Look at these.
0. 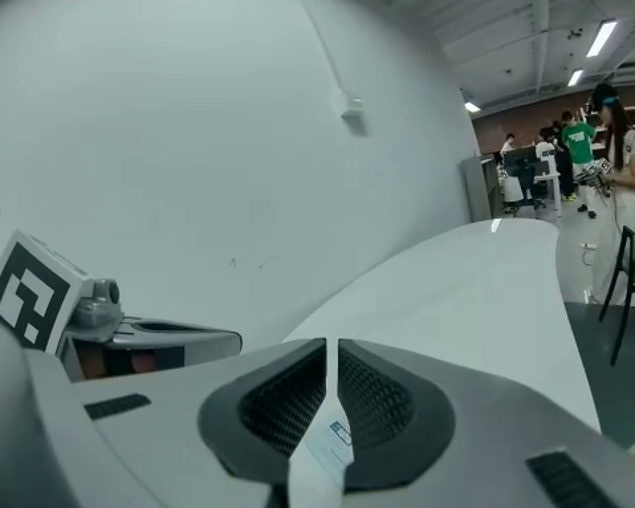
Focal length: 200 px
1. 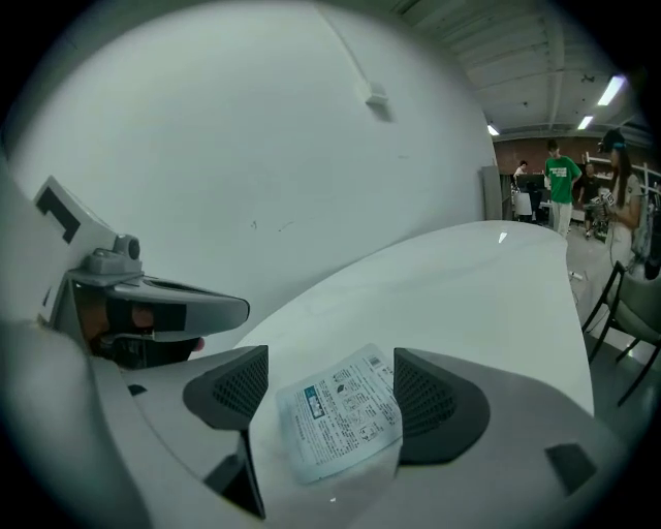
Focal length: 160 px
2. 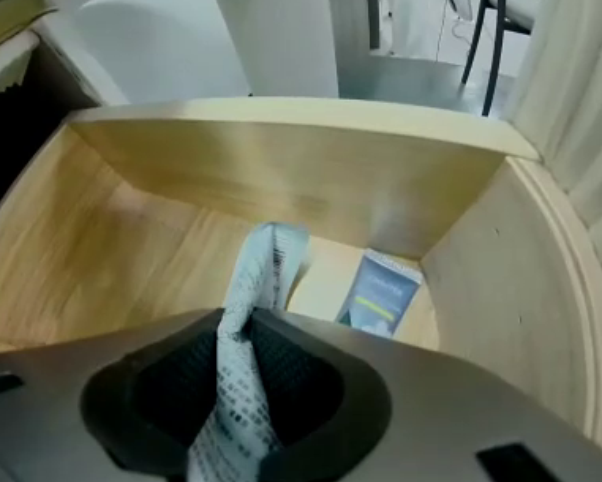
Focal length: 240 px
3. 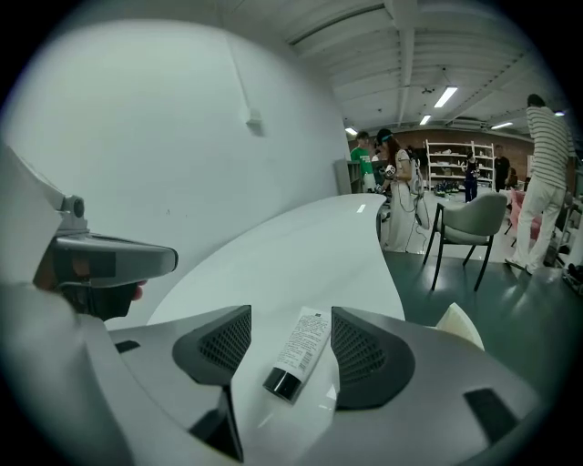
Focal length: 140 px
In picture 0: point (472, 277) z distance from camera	42.2 cm
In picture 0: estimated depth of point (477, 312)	32.0 cm
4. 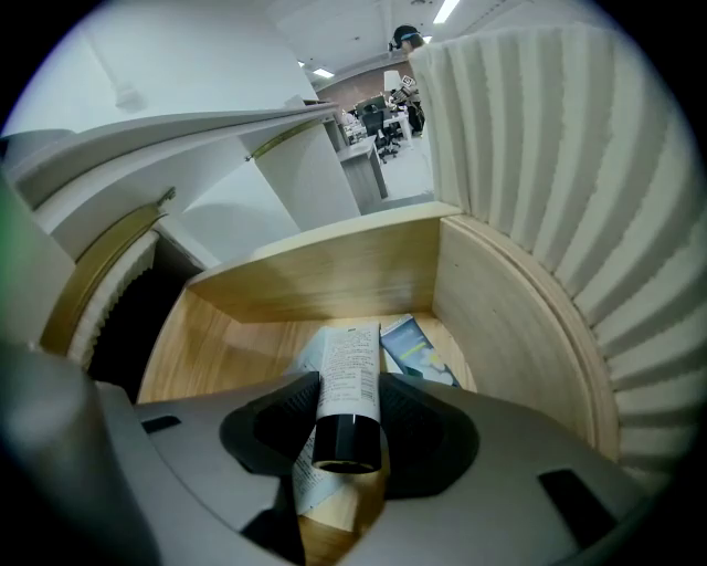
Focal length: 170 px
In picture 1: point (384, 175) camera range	48.2 cm
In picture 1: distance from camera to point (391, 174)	49.3 cm
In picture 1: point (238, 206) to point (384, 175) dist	48.1 cm
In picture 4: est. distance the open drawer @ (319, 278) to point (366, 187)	148.5 cm
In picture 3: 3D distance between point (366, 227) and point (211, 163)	64.2 cm
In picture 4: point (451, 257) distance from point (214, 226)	80.9 cm
